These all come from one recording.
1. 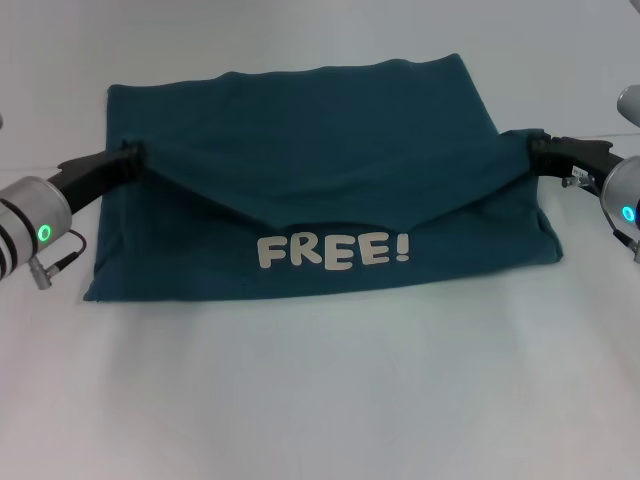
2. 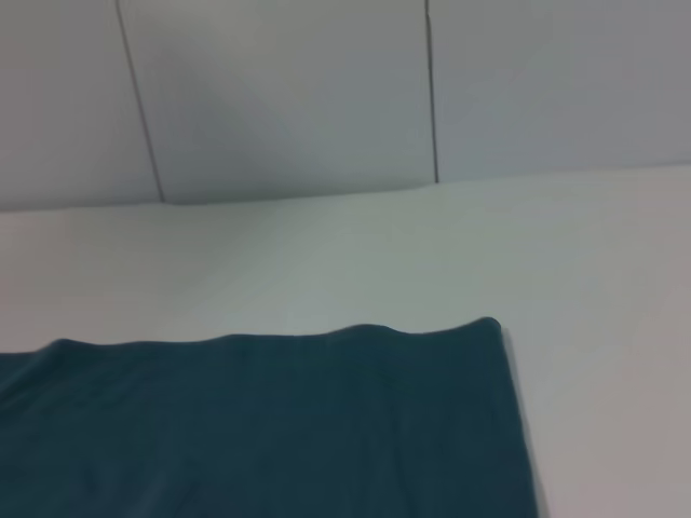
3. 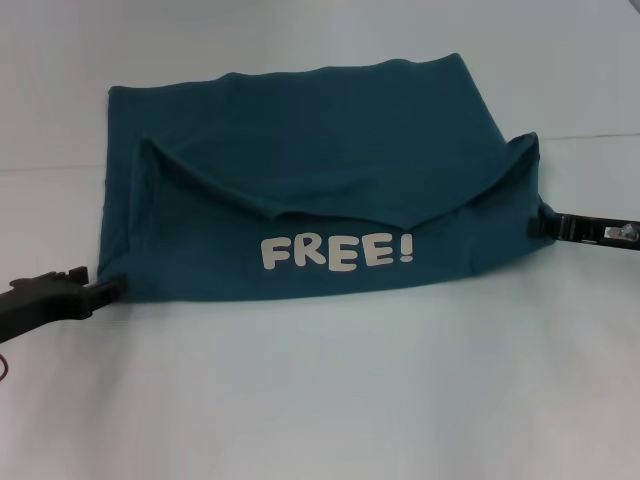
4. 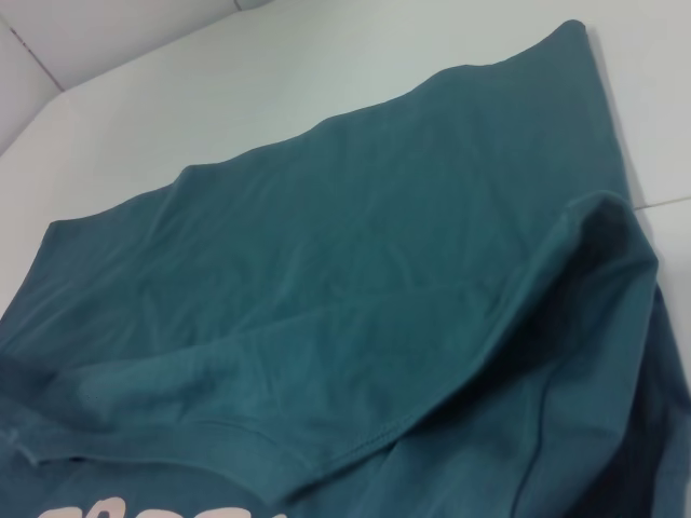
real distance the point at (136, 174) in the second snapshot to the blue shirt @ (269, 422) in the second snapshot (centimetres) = 60.8
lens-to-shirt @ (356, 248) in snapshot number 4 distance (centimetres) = 41.1
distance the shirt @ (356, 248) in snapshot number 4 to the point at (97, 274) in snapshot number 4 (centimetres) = 26.4
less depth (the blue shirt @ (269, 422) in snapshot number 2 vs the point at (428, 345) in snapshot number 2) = blue shirt @ (269, 422) in snapshot number 2
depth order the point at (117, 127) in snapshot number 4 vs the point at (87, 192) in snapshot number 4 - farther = point at (117, 127) in snapshot number 4
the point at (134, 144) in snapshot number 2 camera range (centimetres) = 90.3
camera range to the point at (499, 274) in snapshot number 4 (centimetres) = 33.6
